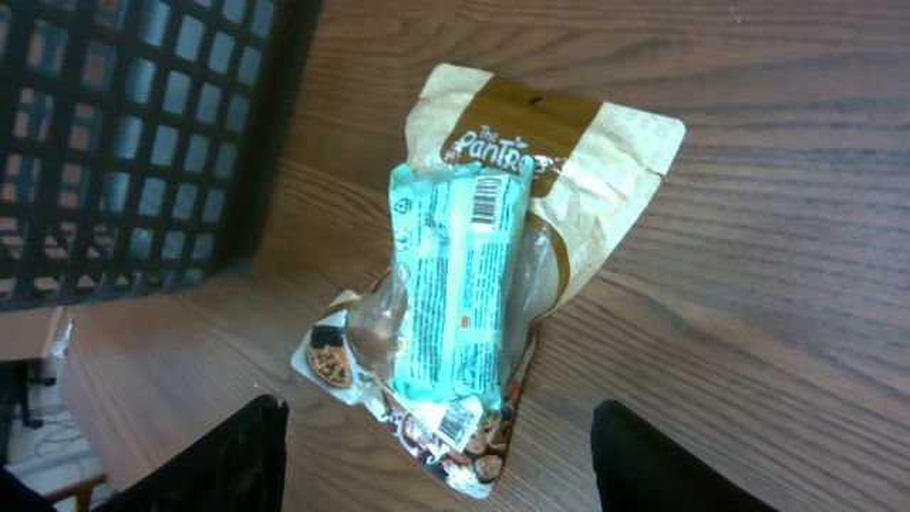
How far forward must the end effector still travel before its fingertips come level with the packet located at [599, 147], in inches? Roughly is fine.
6 inches
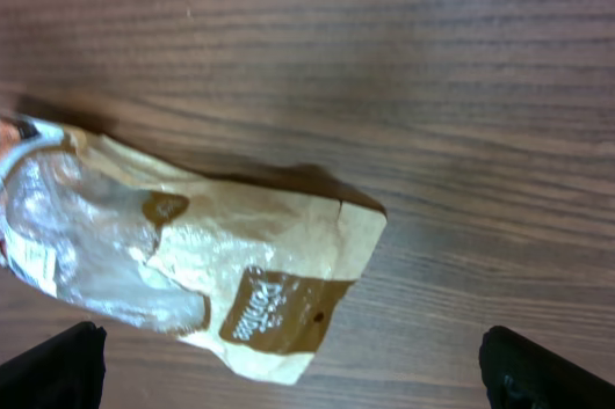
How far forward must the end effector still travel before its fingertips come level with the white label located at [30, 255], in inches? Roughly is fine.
4 inches
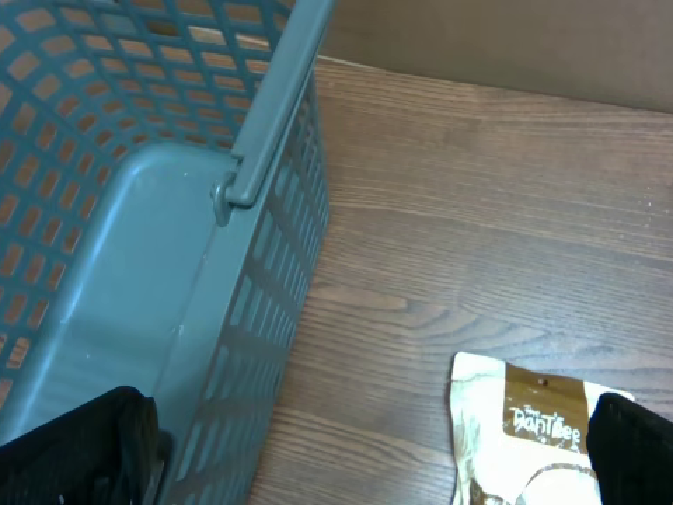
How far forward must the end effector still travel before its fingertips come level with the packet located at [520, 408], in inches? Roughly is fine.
8 inches
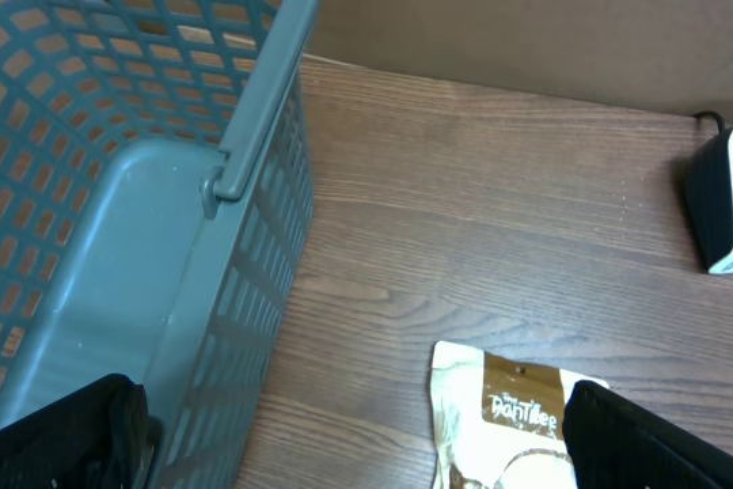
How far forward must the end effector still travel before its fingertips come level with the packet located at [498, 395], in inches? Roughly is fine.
8 inches
